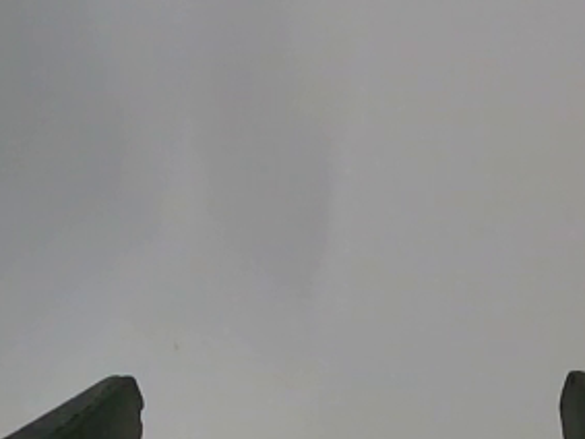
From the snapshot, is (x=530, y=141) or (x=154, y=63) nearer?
(x=154, y=63)

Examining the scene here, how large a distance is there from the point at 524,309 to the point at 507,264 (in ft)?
0.066

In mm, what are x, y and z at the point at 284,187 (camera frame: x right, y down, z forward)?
(-2, -10, 261)

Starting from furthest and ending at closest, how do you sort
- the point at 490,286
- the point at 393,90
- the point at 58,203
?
the point at 490,286, the point at 393,90, the point at 58,203

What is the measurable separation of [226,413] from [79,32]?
0.125 metres

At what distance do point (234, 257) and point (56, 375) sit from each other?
2.55 inches

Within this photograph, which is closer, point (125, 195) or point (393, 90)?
point (125, 195)

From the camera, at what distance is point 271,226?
0.859ft

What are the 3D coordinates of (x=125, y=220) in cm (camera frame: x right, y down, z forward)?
(-5.0, 0.1, 24.7)

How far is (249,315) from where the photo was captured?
26.3cm

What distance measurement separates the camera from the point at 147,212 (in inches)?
9.79

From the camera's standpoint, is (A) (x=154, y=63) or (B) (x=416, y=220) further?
(B) (x=416, y=220)

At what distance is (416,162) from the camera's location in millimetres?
275

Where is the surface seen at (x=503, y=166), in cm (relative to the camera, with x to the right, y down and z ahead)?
(7.5, -1.9, 28.6)

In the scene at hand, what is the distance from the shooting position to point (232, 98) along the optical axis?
0.252 m

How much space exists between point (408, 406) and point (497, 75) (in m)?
0.121

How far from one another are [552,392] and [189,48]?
0.188 meters

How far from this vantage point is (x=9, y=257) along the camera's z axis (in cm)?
23.8

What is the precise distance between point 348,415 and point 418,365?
0.031 meters

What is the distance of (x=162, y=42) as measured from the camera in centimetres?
24.3

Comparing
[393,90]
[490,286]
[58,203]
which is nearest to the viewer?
[58,203]

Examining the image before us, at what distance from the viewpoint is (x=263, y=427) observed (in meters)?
0.271

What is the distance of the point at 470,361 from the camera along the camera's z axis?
0.962 feet
